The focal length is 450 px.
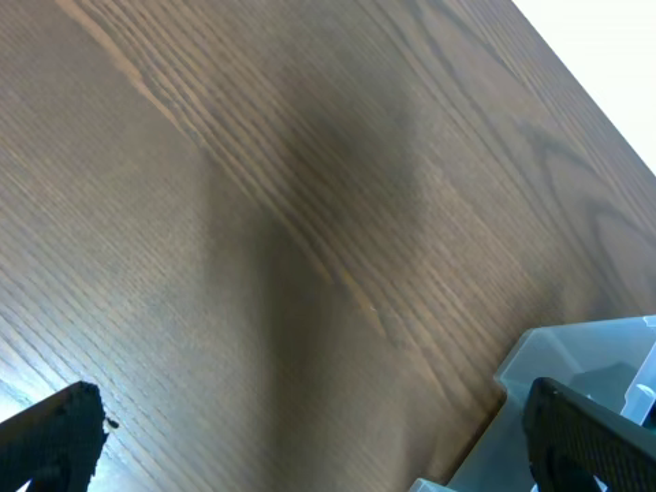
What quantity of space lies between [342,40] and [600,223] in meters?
0.31

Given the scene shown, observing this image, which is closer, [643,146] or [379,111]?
[379,111]

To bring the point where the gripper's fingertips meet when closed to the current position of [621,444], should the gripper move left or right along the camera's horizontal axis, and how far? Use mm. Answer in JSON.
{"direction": "right", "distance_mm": 50}

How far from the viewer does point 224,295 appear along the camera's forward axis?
30.3 centimetres

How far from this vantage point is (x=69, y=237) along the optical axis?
27.1 centimetres

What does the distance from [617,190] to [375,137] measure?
278 mm

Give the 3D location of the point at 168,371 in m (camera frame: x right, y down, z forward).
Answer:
(-0.104, 0.081, 0.282)

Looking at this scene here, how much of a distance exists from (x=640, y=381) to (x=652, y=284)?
0.858 feet

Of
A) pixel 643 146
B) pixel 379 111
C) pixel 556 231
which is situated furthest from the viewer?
pixel 643 146

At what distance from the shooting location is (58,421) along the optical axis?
78 millimetres

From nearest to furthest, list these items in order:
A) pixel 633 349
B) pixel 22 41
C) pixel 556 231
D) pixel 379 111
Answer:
pixel 22 41
pixel 633 349
pixel 379 111
pixel 556 231

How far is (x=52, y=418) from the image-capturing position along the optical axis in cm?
7.7

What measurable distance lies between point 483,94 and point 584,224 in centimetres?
16.1

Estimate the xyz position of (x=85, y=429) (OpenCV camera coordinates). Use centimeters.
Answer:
(-5.0, 3.8, 8.7)

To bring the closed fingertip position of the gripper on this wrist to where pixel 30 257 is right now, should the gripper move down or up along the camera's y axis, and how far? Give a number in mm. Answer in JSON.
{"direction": "up", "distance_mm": 27}

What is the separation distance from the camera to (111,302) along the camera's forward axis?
0.28 meters

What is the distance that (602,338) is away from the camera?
0.34 meters

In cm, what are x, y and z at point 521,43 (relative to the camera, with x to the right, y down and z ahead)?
(19.1, -20.1, 44.8)

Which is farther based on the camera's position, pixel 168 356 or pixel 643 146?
pixel 643 146

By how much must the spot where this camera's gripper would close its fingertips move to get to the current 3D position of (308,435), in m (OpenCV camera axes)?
(-0.008, 0.099, 0.216)

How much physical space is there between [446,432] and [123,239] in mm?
281

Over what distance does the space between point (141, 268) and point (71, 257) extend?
0.139ft

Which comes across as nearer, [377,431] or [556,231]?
[377,431]

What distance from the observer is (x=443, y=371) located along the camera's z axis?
0.36 m

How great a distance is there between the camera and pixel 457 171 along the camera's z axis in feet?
1.29

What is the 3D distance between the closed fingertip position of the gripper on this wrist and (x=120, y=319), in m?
0.22

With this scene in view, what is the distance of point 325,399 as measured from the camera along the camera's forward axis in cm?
31.9
